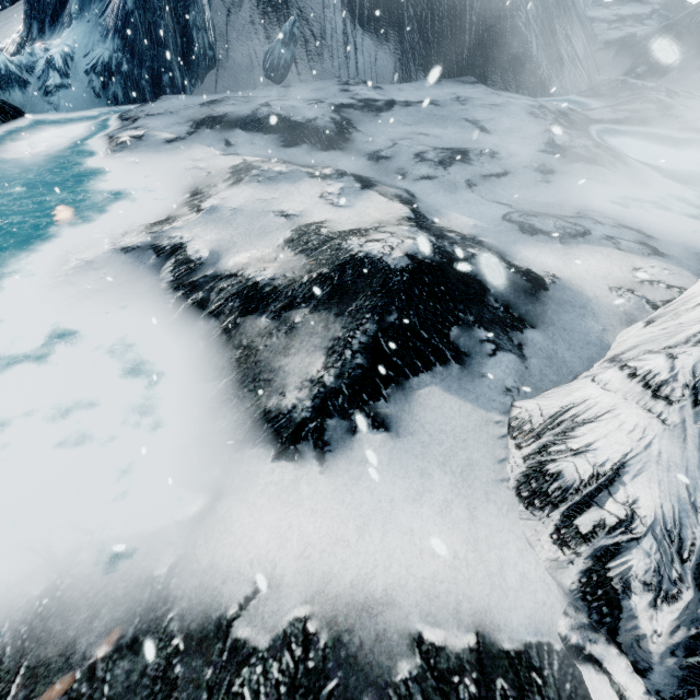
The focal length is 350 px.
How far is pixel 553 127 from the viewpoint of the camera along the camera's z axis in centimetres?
1132

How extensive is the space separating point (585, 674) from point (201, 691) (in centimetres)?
250

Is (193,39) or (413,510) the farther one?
(193,39)

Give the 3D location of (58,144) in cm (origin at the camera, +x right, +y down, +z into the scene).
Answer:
(-862, -607, 1035)

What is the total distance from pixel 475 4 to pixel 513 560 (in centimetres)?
2208

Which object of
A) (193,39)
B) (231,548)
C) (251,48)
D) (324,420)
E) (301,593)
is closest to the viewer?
(301,593)

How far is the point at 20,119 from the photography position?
11070 mm

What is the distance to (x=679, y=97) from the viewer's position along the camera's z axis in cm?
1561

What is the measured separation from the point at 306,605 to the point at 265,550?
0.53m

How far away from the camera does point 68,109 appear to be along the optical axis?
11.8 m

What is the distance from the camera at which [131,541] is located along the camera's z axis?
2.96 m

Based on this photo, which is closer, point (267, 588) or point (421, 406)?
point (267, 588)

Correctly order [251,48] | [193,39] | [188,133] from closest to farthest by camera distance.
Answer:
[188,133] < [193,39] < [251,48]

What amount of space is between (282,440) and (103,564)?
66.4 inches

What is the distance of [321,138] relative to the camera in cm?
975

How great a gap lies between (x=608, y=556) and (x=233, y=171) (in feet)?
29.6

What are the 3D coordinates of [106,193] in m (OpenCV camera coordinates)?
(-5.43, -3.50, 7.81)

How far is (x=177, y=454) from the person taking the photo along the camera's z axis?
11.6ft

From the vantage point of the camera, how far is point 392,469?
3.32m

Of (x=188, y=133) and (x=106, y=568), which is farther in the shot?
(x=188, y=133)

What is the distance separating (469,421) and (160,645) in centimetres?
309

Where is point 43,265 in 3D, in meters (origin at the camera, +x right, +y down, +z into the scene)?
(-5.00, -1.38, 5.71)

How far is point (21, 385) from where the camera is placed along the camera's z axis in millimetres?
4141
